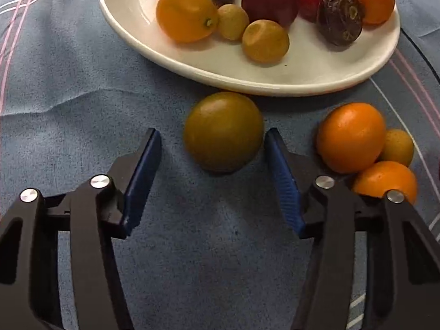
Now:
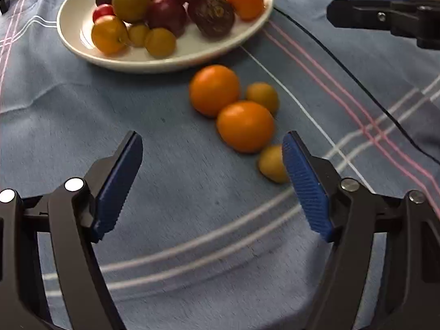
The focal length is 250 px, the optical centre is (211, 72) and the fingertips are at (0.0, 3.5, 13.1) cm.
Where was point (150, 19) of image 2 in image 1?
[249, 2]
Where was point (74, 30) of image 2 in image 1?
out of view
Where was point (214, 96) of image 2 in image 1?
[358, 149]
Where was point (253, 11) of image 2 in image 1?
[382, 16]
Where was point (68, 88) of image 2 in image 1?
[113, 98]
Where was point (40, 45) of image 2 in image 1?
[67, 12]
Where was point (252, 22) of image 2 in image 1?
[379, 32]
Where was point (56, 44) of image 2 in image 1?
[92, 14]
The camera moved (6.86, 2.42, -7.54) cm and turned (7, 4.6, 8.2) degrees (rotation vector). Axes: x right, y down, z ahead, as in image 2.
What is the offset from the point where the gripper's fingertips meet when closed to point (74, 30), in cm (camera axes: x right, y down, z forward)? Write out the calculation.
In image 1: out of view, so can't triangulate
Depth ≈ 25.0 cm
Right of the camera ≈ -15.6 cm
Down from the camera ≈ -4.8 cm
From the fingertips = (right, down, depth) − fingertips = (-15.6, -4.8, 25.0) − (0.0, 3.5, 13.1) = (-15.6, -8.3, 11.9) cm
Between the fingers? no
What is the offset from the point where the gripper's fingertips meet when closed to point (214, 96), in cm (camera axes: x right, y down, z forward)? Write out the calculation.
In image 1: (358, 149)
Lens distortion: too large to triangulate
Depth ≈ 17.7 cm
Right of the camera = (x − centre x) × depth / focal length = (214 − 211) × 17.7 / 250 = 0.2 cm
Down from the camera = (y − centre y) × depth / focal length = (96 − 72) × 17.7 / 250 = 1.7 cm
From the fingertips = (right, down, depth) − fingertips = (0.2, 1.7, 17.7) − (0.0, 3.5, 13.1) = (0.2, -1.8, 4.6) cm
Between the fingers? no
